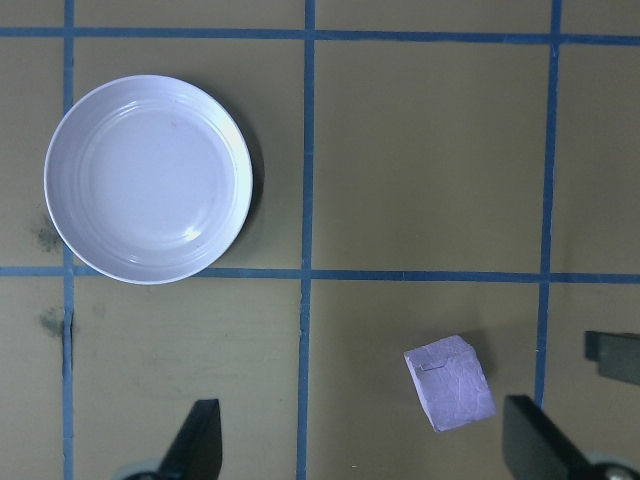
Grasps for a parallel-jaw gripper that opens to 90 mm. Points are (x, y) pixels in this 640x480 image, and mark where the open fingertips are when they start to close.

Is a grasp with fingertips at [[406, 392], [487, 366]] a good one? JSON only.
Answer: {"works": true}

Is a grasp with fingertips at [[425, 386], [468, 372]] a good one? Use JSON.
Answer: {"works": false, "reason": "too_narrow"}

